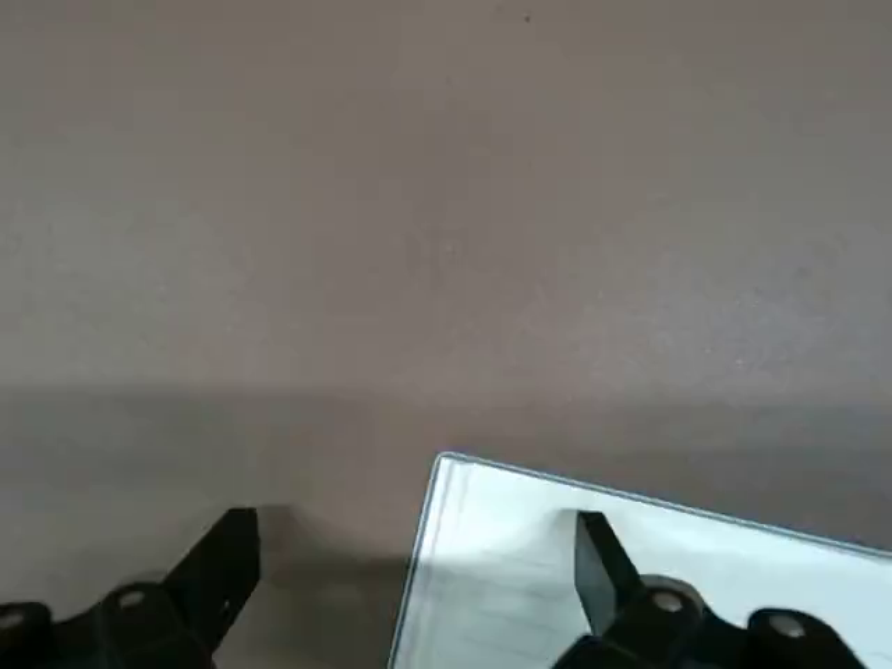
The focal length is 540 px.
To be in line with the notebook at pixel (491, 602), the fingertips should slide 2 cm to the right.
